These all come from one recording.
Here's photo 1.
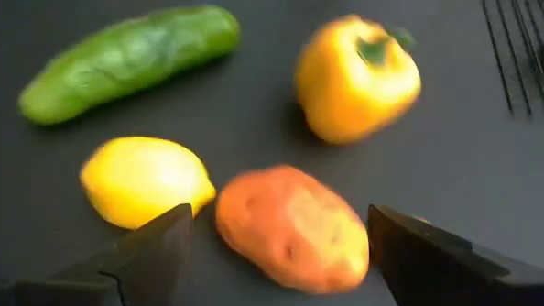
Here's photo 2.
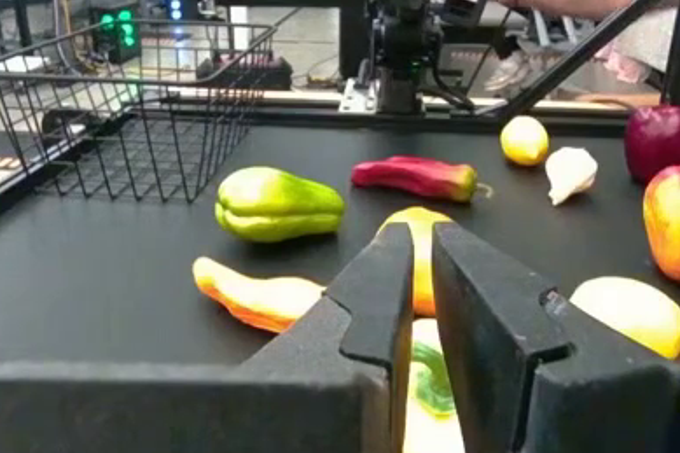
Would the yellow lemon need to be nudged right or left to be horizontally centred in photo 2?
left
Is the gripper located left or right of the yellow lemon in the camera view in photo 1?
right
